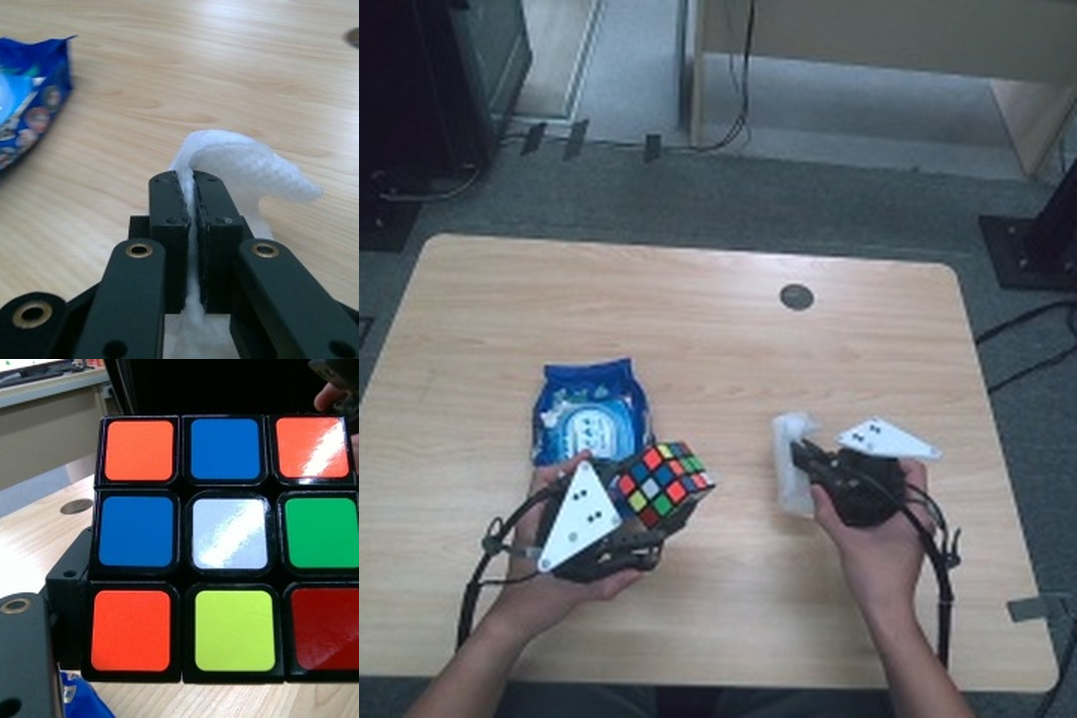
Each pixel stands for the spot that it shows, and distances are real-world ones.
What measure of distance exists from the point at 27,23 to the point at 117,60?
0.17m

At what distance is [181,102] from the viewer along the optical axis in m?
0.27

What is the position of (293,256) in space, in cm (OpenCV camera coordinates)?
(2.4, 1.6, 7.0)

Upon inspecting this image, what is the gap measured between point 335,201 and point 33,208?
7.52 inches

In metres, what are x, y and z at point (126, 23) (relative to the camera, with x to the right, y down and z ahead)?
(-0.062, -0.183, 0.375)

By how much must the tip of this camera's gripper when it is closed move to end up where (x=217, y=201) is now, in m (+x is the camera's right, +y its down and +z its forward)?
(0.009, -0.001, -0.025)

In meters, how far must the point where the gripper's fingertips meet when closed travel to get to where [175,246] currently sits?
0.04

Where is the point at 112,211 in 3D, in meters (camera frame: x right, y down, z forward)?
(-0.043, 0.021, 0.206)

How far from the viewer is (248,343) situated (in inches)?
2.67

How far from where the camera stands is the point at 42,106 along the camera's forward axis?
0.796 ft

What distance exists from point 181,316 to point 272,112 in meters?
0.20

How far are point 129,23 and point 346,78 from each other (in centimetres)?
24.0

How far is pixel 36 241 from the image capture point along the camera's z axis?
195mm

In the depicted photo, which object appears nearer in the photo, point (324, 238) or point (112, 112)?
point (324, 238)

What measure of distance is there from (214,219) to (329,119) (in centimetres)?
20.3

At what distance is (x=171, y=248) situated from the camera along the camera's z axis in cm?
7.8

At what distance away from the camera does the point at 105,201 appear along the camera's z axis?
211 mm

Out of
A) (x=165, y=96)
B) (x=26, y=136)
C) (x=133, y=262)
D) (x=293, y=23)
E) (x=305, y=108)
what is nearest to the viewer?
(x=133, y=262)

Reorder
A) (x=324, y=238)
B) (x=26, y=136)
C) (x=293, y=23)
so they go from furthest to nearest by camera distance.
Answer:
(x=293, y=23) > (x=26, y=136) > (x=324, y=238)

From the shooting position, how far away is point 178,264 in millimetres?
79

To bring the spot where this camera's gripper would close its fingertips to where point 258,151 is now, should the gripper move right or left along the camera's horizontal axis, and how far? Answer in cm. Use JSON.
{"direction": "right", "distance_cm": 3.2}

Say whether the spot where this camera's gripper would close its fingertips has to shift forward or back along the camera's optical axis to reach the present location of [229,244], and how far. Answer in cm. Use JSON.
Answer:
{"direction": "back", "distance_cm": 3.6}

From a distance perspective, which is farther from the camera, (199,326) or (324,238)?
(324,238)

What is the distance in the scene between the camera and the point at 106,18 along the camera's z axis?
1.271 feet

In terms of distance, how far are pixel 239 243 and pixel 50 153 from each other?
0.20m

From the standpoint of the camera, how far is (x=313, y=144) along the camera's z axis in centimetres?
23.0

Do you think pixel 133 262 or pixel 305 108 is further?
pixel 305 108
